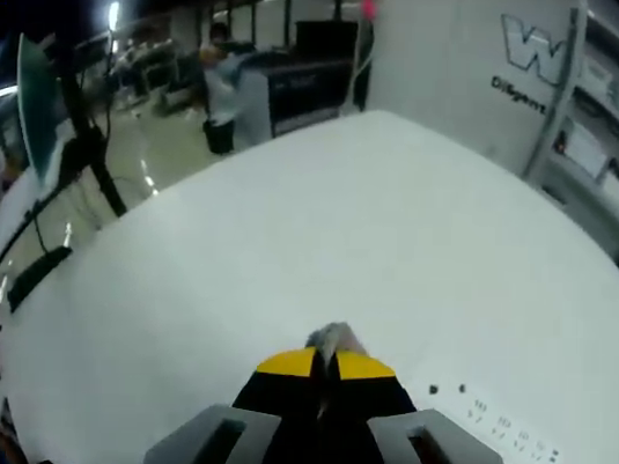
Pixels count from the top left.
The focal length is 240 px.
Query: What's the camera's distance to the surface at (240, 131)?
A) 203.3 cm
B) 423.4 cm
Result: A) 203.3 cm
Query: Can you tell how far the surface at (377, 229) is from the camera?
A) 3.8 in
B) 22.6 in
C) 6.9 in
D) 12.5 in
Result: D) 12.5 in
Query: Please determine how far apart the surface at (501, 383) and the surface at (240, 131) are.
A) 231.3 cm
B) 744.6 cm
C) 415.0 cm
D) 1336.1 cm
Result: A) 231.3 cm
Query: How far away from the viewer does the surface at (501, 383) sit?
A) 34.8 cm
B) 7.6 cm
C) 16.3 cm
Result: C) 16.3 cm
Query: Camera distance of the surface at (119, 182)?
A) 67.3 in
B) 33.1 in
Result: A) 67.3 in
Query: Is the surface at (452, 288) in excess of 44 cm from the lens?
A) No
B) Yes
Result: A) No
